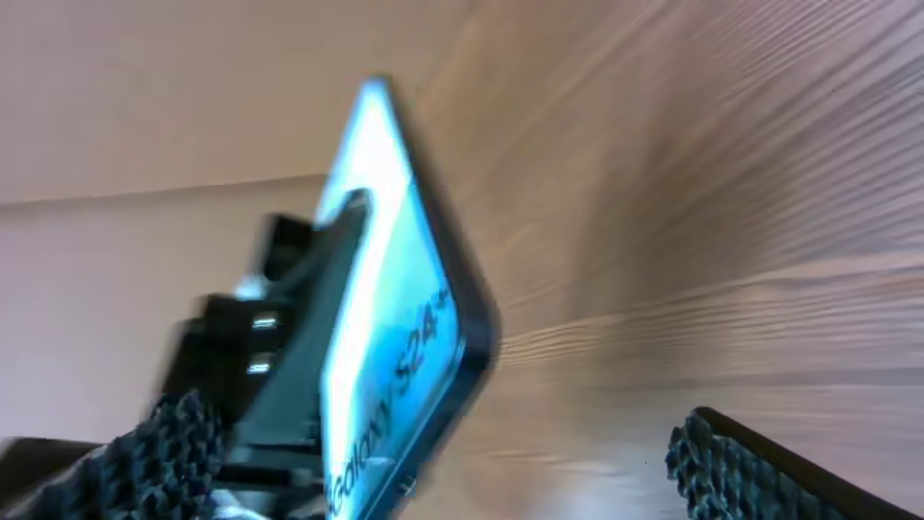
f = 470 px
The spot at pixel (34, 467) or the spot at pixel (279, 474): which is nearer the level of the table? The spot at pixel (279, 474)
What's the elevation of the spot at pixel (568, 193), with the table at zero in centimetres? 0.0 centimeters
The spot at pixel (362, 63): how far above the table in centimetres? 9.9 centimeters
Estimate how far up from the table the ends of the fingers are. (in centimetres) 30.2 centimeters
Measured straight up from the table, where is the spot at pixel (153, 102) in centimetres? 33.4 centimeters
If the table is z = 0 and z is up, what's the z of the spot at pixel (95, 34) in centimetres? 36.5 centimeters
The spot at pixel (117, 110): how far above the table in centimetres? 37.1 centimeters
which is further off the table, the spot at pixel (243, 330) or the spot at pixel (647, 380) The spot at pixel (243, 330)
